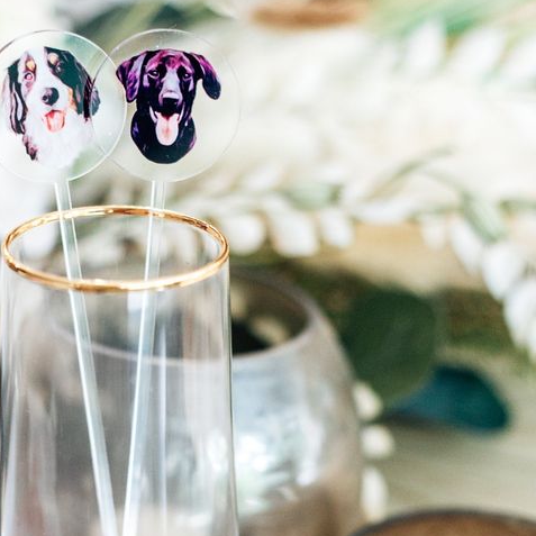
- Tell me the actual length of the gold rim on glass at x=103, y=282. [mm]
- 53 mm.
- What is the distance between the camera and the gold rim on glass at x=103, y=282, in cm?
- Estimated at 32.4 cm.
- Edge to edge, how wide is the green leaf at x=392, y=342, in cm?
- I'd put it at 4.1 cm.
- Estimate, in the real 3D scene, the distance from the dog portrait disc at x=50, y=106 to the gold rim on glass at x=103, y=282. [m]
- I'd say 0.046 m.
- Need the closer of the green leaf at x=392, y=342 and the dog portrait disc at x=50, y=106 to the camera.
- The dog portrait disc sits closer.
